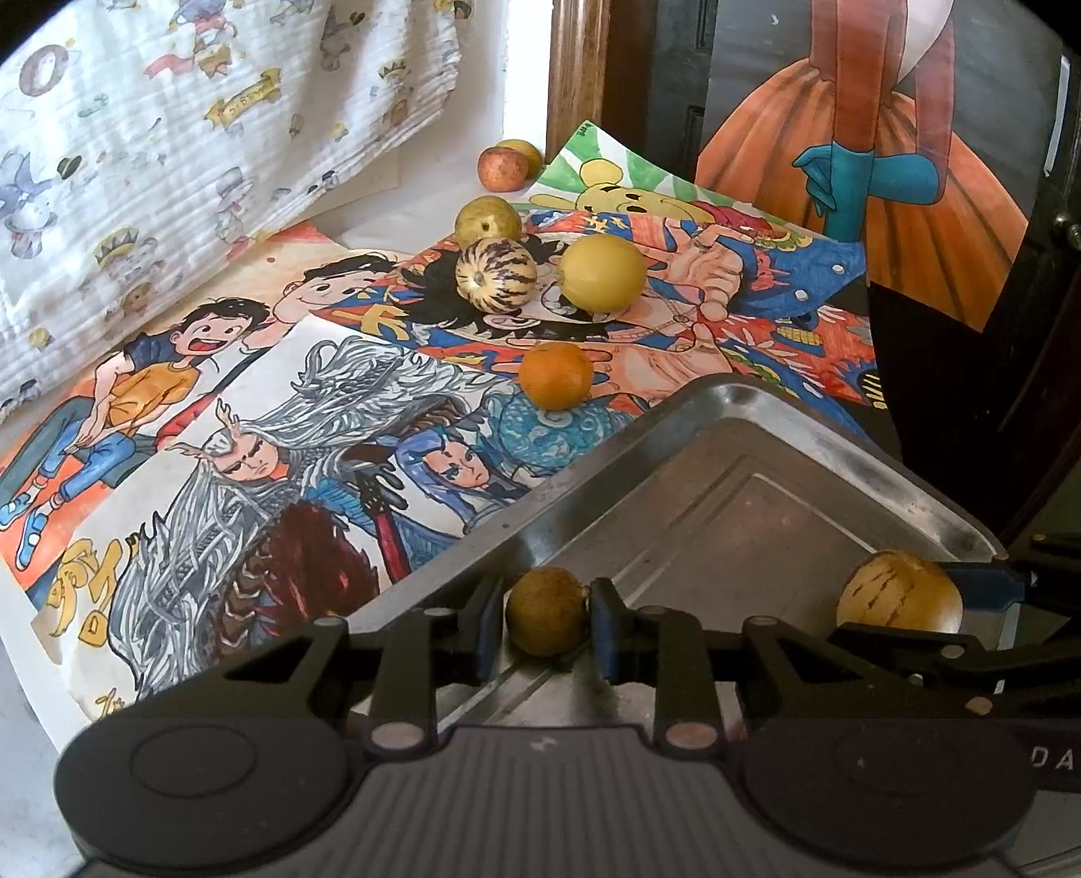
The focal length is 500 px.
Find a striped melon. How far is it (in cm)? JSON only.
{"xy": [497, 265], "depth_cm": 28.9}
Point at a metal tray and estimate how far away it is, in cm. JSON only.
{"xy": [737, 467], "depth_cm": 22.4}
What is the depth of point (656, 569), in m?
0.185
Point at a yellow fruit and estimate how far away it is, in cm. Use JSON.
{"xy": [602, 272], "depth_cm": 29.7}
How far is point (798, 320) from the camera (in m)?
0.334
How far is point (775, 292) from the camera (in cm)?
35.2
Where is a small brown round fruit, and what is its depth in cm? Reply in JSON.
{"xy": [544, 625], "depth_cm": 14.1}
